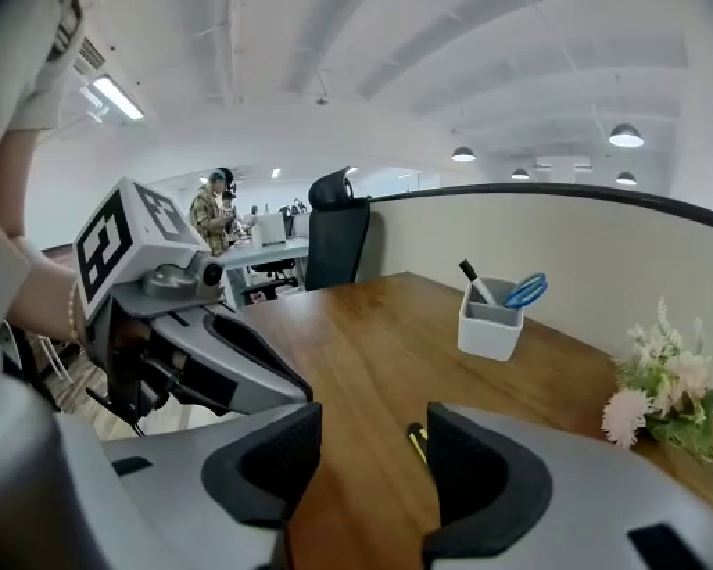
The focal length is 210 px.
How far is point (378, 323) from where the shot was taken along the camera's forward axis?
1.329 feet

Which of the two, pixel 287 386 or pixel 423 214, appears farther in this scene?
pixel 423 214

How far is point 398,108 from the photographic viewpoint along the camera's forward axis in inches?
161.55

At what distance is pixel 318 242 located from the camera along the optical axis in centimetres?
109.6

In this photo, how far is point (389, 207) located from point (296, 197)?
4714mm

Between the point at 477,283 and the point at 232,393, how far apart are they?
1.213ft

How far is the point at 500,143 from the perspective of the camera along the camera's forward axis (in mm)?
3862

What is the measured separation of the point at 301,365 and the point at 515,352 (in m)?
0.336

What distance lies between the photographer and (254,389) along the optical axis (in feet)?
0.347

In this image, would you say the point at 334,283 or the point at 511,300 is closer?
the point at 511,300

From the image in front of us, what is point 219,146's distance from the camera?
132.44 inches

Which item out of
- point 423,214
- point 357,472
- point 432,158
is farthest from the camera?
point 432,158

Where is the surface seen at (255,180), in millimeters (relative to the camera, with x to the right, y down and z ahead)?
(-2338, -2405, 4438)

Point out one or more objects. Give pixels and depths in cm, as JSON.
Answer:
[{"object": "knife", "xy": [416, 443], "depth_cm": 16.3}]

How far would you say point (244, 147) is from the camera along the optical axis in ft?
11.724

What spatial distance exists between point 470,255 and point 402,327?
0.287 metres

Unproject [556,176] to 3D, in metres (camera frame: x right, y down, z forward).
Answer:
(4.729, -2.749, 3.481)

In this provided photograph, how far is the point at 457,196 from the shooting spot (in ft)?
1.663
